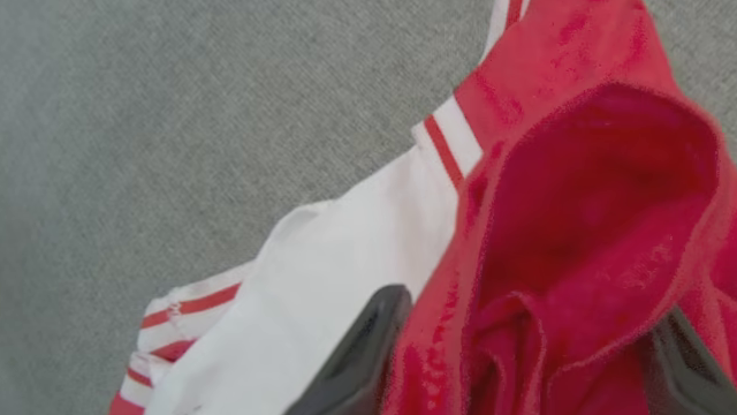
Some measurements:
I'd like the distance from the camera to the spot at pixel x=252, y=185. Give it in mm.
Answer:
It's 204 mm away.
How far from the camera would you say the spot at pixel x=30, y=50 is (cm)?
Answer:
30.8 cm or so.
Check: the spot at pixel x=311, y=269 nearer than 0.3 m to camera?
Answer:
Yes
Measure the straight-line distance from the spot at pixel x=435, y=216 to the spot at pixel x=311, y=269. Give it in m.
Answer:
Just about 0.035 m.
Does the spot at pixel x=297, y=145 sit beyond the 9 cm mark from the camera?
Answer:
Yes
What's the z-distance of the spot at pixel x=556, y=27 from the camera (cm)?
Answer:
Maybe 12.9 cm.
